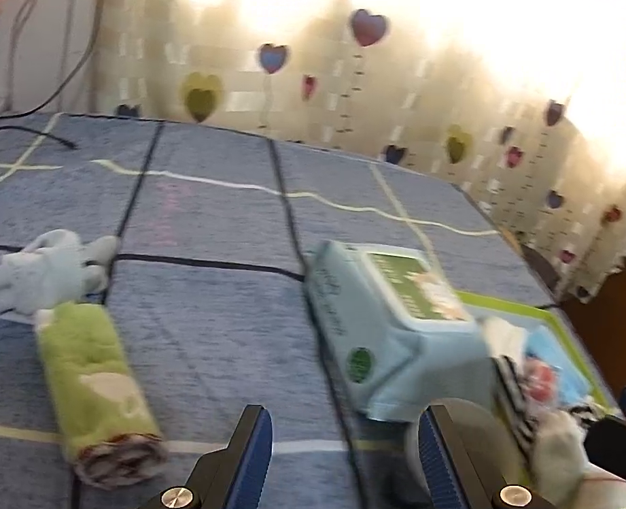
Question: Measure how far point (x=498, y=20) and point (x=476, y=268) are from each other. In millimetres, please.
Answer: approx 465 millimetres

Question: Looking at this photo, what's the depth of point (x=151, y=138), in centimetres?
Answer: Point (x=151, y=138) sits about 49.6 centimetres away.

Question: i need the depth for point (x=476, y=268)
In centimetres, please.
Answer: Maybe 48.8 centimetres.

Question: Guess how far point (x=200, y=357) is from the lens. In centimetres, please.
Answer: 26.5 centimetres from the camera.

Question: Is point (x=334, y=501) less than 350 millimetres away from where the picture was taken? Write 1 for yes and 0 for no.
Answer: 1

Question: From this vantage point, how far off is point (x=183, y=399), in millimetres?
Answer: 234 millimetres.

